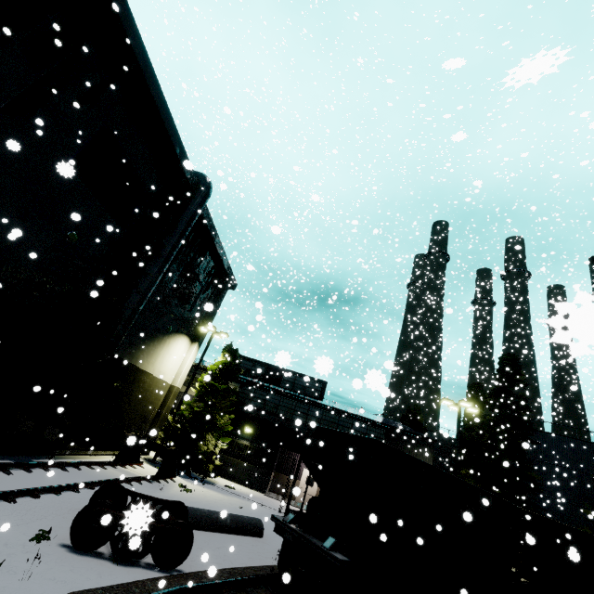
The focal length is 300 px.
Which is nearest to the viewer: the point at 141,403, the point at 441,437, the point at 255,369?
the point at 141,403

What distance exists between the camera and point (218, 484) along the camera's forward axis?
66.9 feet

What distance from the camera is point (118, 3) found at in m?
10.7

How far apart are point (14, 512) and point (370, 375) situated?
10554mm

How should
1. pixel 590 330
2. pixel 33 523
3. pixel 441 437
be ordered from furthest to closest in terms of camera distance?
pixel 441 437, pixel 33 523, pixel 590 330

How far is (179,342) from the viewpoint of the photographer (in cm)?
2331

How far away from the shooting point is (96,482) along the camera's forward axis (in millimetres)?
11148

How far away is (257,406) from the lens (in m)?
26.2

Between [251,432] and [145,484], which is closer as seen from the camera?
[145,484]

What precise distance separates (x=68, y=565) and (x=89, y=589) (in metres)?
0.96

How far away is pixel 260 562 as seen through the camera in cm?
991

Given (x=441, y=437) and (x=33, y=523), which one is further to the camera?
(x=441, y=437)

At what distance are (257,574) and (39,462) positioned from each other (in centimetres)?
890

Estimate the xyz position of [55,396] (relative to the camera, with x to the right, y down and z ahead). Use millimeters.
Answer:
(-11079, 4572, 13609)

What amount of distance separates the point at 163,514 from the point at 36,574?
391 centimetres

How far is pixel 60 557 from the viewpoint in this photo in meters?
6.48

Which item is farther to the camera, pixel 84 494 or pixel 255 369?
pixel 255 369

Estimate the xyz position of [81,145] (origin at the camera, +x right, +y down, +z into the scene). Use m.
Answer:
(-8.57, -6.02, 11.79)

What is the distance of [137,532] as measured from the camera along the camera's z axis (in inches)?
76.8

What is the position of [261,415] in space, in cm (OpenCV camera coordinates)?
(-309, 1025, 2572)

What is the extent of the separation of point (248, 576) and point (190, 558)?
2.00 meters

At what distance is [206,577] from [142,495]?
11.0ft

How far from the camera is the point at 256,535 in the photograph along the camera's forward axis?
12.3 metres
